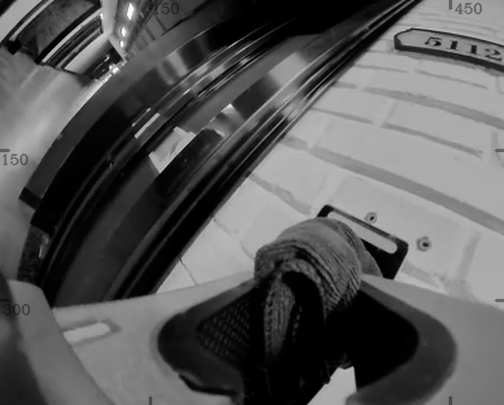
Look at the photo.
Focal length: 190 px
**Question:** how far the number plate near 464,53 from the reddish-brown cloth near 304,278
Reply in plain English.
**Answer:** Just about 39.7 centimetres.

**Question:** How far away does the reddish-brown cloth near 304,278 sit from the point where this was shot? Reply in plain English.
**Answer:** 7.5 centimetres, roughly.

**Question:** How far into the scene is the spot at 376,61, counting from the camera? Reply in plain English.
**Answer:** The spot at 376,61 sits about 22.8 centimetres away.

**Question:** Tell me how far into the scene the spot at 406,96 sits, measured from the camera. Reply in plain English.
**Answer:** Estimated at 17.3 centimetres.

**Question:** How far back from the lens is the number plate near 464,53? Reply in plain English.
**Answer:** That's 13.2 centimetres.

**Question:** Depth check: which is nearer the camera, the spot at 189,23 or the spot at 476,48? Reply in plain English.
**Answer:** Pretty sure it's the spot at 476,48.

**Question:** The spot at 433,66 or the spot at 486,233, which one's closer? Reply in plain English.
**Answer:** Pretty sure it's the spot at 486,233.

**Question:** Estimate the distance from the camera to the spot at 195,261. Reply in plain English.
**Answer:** About 22.4 centimetres from the camera.

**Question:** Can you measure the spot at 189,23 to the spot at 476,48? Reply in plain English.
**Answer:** Around 243.3 centimetres.

